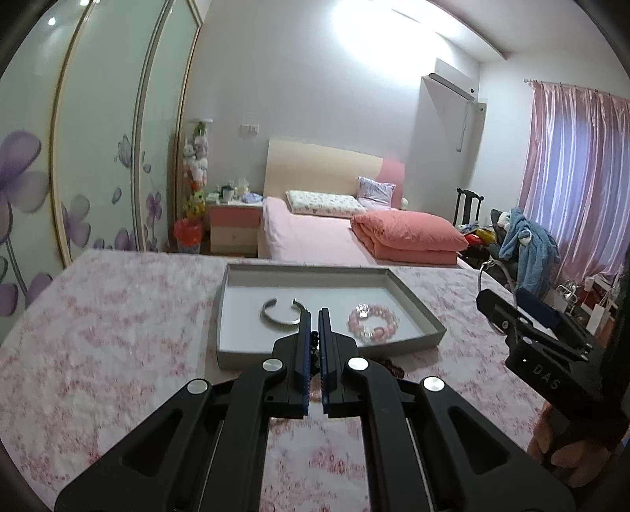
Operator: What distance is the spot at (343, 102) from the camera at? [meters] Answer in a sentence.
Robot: The camera is 2.05 m from the spot at (343, 102).
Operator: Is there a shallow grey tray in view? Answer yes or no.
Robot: Yes.
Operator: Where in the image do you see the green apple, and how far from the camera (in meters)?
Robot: I don't see the green apple anywhere in the frame.
